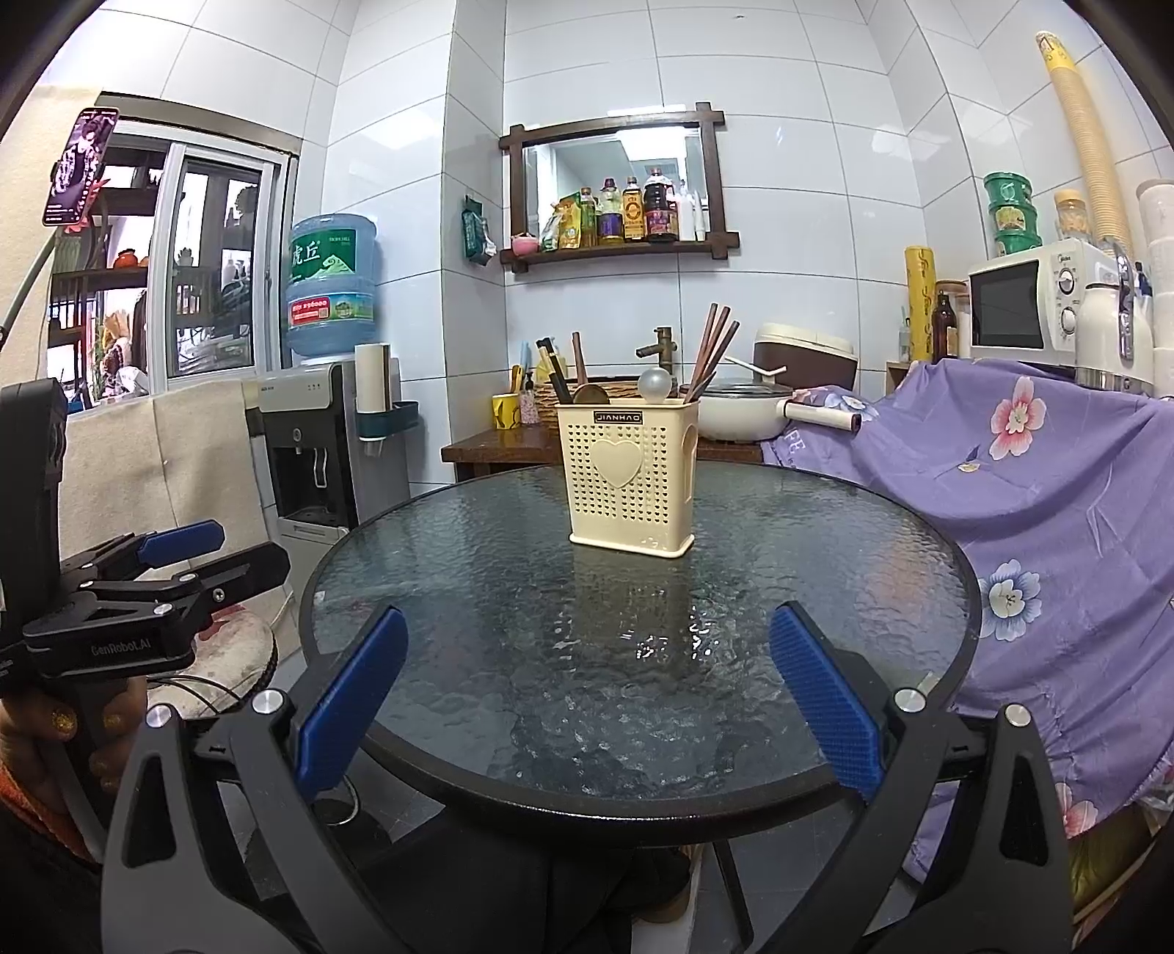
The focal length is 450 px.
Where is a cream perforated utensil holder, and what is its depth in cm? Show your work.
Position in the image: (629, 455)
Edge pixels: (566, 476), (693, 478)
Size in the image = √((693 − 566)² + (478 − 476)²) = 127 px
Actual size ≈ 13.7 cm
Distance = focal length × actual size ÷ size in the image = 450 × 13.7 ÷ 127 = 48.5 cm
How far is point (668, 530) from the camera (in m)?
0.453
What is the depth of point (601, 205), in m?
1.266
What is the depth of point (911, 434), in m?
0.810
